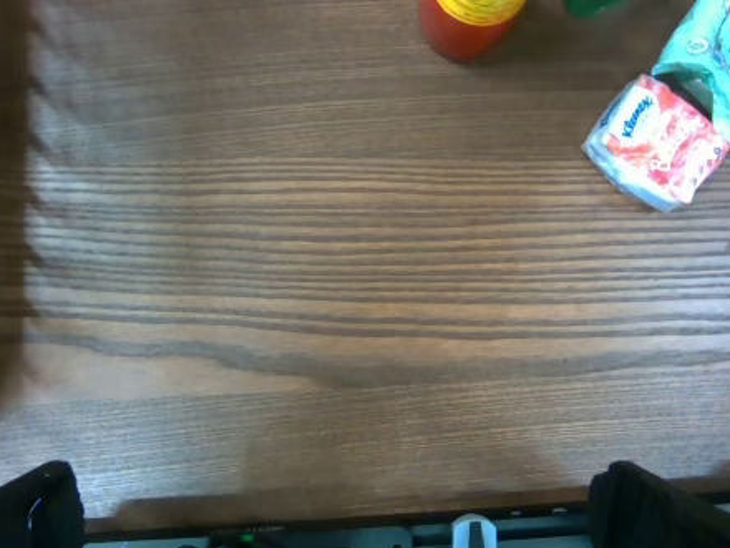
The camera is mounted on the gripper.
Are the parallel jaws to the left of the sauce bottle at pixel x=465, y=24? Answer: Yes
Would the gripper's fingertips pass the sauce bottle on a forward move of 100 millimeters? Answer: No
